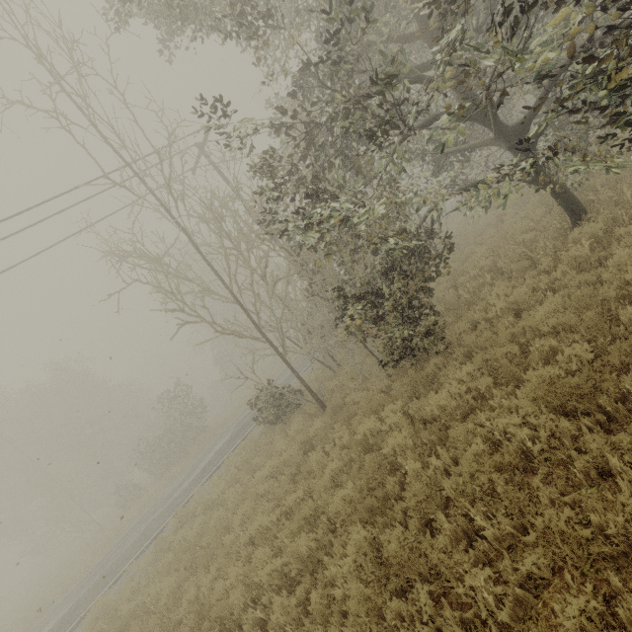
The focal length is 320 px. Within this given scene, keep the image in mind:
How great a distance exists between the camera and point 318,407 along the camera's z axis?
1177 cm

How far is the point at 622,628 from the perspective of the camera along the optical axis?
265 centimetres

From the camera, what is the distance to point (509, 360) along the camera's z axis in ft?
18.9

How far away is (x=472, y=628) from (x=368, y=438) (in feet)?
14.3

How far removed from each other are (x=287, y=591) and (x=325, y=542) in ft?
3.68

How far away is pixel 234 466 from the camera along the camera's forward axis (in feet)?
43.6

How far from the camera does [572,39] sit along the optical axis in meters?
3.92

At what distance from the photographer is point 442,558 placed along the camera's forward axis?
12.2 feet

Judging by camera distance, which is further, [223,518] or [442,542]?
[223,518]

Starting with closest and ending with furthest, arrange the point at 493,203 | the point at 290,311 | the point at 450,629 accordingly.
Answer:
1. the point at 450,629
2. the point at 290,311
3. the point at 493,203

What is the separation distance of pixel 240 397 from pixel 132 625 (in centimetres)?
2292

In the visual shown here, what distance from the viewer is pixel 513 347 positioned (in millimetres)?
6176

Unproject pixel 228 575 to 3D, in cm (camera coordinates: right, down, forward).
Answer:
(-180, 533, 650)

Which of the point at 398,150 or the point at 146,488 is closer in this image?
the point at 398,150

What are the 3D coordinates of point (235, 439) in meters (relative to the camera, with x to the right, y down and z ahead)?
(-4.48, 6.89, 17.58)

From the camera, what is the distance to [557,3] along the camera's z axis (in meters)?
4.42

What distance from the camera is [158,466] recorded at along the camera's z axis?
24.9 metres

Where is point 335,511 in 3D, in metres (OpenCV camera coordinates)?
(0.36, 3.64, 5.89)

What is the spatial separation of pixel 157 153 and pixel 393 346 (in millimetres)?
8922

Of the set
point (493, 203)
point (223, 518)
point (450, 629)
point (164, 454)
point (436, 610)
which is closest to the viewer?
point (450, 629)

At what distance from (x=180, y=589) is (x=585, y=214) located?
552 inches

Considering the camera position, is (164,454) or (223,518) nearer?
(223,518)
